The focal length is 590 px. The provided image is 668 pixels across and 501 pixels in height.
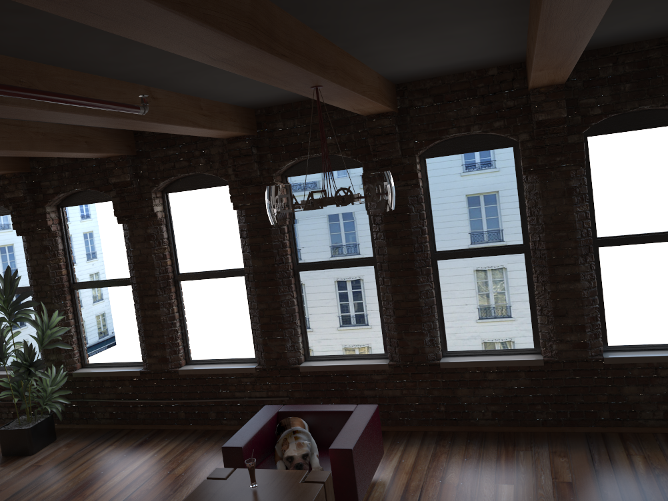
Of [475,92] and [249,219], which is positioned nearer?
[475,92]

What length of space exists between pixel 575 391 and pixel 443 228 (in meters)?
1.91

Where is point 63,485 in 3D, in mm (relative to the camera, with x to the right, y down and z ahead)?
(-2579, 2239, 5727)

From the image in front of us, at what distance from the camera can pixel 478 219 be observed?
5696 mm

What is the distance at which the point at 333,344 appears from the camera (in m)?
6.29

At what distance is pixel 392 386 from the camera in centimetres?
598

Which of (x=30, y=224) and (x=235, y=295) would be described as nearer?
(x=235, y=295)

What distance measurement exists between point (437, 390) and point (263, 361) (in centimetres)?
186

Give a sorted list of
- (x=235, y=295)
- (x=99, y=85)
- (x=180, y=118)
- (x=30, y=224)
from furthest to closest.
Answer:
(x=30, y=224) > (x=235, y=295) > (x=180, y=118) > (x=99, y=85)

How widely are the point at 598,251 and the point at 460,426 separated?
2118mm

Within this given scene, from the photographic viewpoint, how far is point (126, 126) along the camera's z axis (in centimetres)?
426

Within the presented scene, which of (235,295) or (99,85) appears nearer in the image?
(99,85)

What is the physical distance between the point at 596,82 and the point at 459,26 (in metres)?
2.01

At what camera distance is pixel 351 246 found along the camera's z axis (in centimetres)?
611

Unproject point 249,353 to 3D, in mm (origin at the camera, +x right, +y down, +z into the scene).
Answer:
(-936, 1140, 6603)

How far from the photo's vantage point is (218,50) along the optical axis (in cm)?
246

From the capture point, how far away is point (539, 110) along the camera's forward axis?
501cm

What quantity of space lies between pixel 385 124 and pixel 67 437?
5.13 meters

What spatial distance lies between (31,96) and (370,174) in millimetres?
1758

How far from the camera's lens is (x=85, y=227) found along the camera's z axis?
7058 millimetres

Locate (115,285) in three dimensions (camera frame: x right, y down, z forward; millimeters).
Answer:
(-2592, 413, 7004)

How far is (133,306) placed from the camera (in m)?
6.98

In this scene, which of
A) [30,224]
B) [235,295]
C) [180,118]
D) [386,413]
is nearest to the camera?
[180,118]
